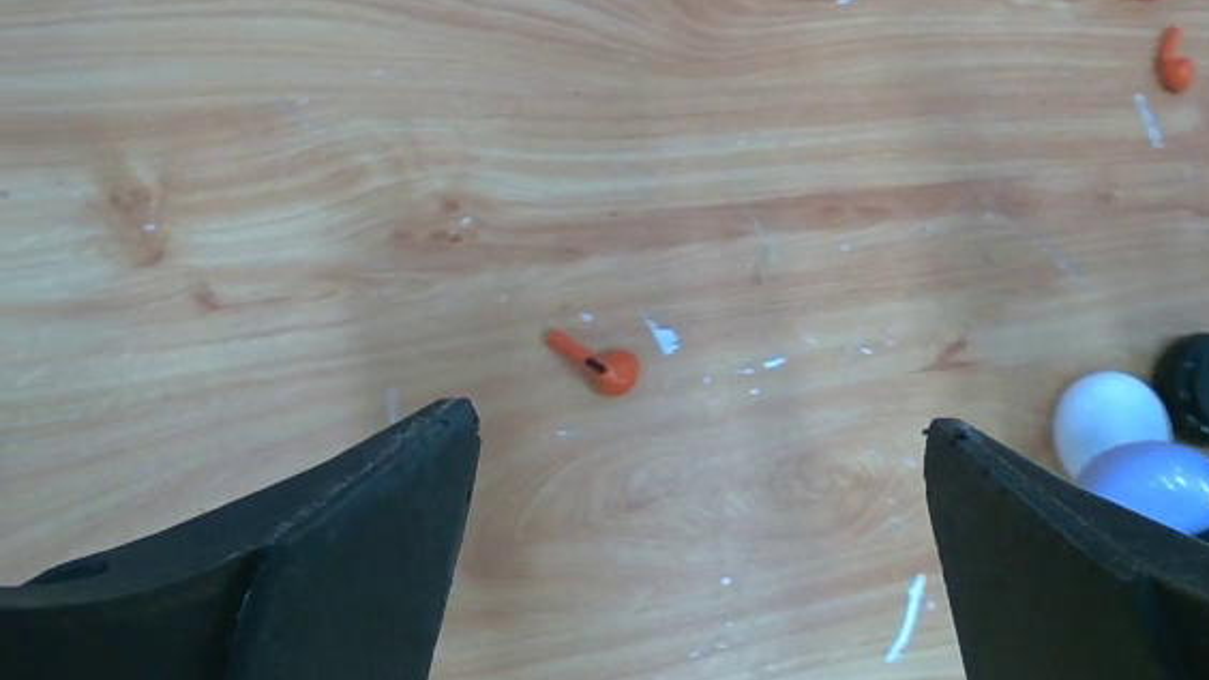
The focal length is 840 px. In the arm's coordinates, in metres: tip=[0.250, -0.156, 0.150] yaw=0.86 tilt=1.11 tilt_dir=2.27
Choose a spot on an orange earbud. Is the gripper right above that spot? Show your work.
Orange earbud: at (1173, 67)
Where the gripper would land: (571, 462)
Gap right in the picture ≈ 0.263 m
Gap up in the picture ≈ 0.188 m
Picture right, in the arm's axes = (cos(yaw), sin(yaw)) = (cos(0.86), sin(0.86)) = (0.652, 0.758)
Picture up, in the arm's axes = (-sin(yaw), cos(yaw)) = (-0.758, 0.652)
Move = gap right × picture right + gap up × picture up = 0.263 × (0.652, 0.758) + 0.188 × (-0.758, 0.652) = (0.029, 0.322) m
New position = tip + move = (0.250, -0.156) + (0.029, 0.322) = (0.279, 0.166) m
Length of the move = √(0.029² + 0.322²) = 0.323 m
Lined up (within 0.02 m)? 0.323 ≥ 0.02, so no
